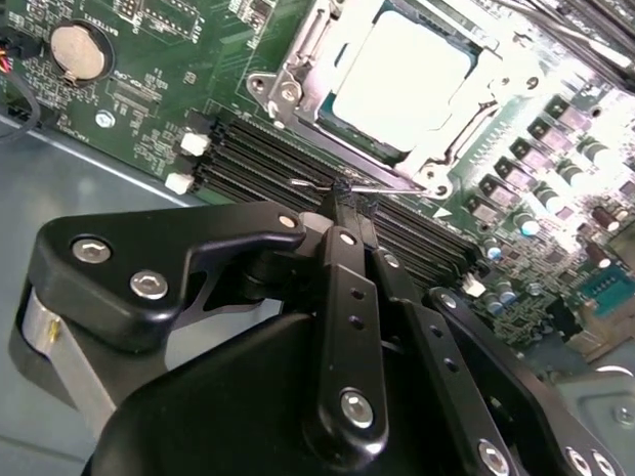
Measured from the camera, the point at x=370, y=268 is 12.0 cm away.
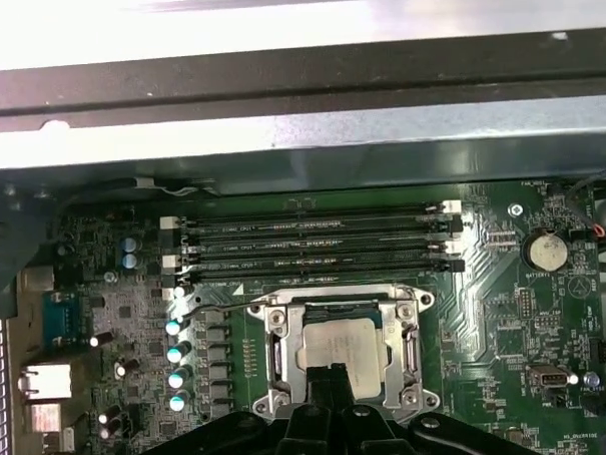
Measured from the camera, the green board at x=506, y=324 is 21.7 cm away.
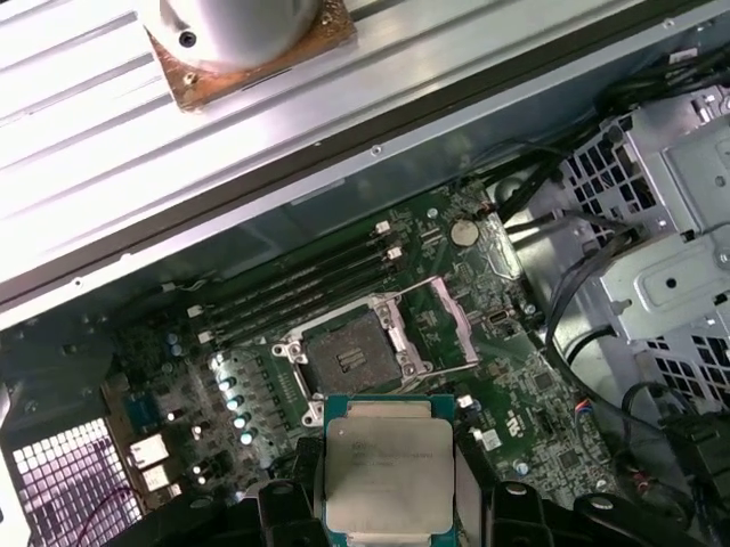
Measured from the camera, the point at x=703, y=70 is 24.1 cm away.
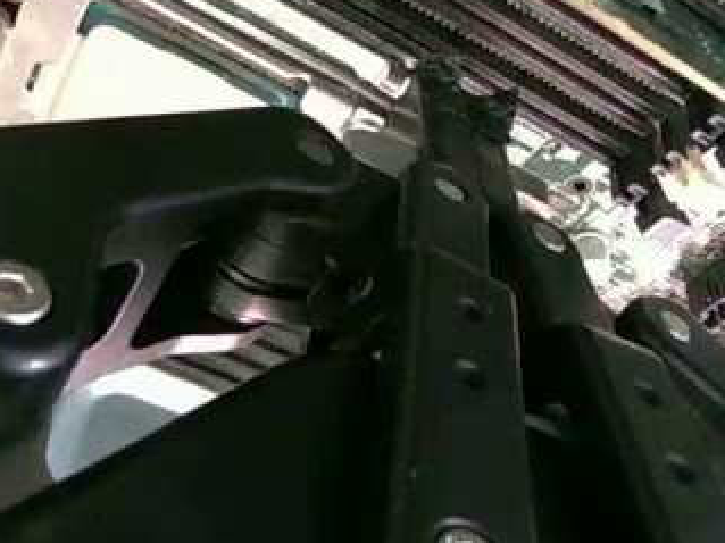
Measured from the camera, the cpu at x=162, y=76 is 16.3 cm away.
